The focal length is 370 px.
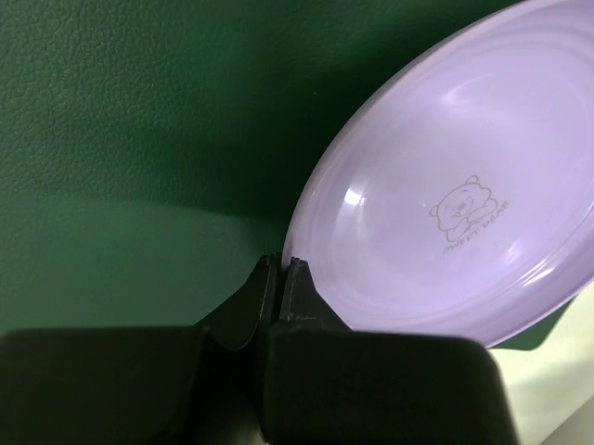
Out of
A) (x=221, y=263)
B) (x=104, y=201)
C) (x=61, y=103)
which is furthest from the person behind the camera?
(x=221, y=263)

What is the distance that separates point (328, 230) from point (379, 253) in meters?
0.037

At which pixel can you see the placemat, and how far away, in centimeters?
[139, 139], 12.4 centimeters

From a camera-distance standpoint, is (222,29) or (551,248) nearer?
(222,29)

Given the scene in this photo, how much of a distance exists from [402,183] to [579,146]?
0.090 meters

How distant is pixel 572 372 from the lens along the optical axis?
0.446 m

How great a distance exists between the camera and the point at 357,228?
160mm

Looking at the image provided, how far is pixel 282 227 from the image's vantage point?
16.6 cm

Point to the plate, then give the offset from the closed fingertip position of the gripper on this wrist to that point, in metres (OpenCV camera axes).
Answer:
(445, 204), offset (0.075, -0.027, 0.019)

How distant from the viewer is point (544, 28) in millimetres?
120

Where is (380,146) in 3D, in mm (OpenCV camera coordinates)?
(31, -30, 136)

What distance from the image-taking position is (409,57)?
0.462 feet

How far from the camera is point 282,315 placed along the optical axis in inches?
3.45

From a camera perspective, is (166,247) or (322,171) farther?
(166,247)

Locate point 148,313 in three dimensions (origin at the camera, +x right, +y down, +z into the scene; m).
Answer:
(-0.068, 0.040, 0.167)

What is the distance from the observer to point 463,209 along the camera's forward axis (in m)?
0.175

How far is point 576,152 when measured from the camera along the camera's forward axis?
16.9 cm

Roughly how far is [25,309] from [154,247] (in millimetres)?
56

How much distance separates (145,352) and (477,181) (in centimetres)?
16.7
